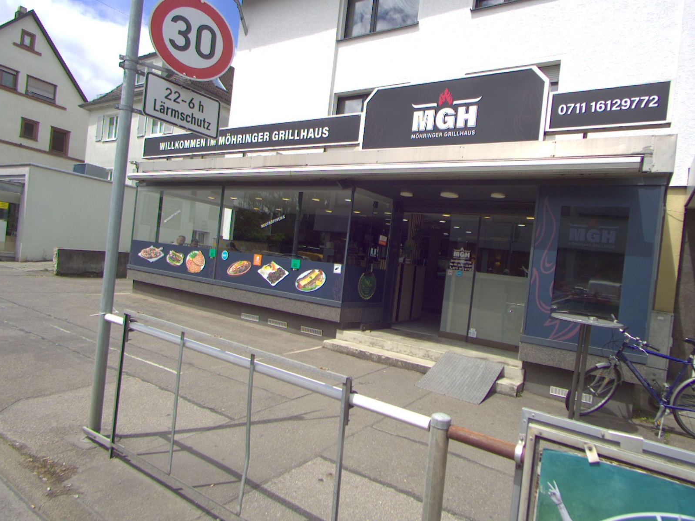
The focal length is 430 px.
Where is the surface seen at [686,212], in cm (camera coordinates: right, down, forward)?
(564, -76, 685)

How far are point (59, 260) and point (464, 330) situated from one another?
1168 centimetres

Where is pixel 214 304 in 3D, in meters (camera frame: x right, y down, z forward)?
(-2.77, 0.88, 9.12)

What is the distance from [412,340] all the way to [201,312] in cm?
465

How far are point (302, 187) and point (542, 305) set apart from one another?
177 inches

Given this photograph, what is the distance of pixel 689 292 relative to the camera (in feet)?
22.3

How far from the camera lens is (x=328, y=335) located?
24.1 ft

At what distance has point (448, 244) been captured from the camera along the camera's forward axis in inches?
669

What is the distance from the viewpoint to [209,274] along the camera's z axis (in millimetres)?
9075

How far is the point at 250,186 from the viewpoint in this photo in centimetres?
846

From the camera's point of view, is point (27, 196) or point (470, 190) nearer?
point (470, 190)

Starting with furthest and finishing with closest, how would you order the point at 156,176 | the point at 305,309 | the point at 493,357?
the point at 156,176, the point at 305,309, the point at 493,357

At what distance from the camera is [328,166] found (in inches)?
291

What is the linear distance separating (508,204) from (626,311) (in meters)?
2.63

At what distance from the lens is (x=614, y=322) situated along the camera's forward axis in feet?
16.1

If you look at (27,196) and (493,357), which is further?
(27,196)

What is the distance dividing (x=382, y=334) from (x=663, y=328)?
14.5 ft

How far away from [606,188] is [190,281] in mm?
7897

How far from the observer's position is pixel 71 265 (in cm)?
1300

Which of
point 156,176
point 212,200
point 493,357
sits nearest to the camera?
point 493,357

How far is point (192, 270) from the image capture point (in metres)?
9.42

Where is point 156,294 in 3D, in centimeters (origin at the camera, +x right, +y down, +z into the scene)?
(-448, 78, 1031)

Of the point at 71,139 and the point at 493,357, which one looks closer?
the point at 493,357
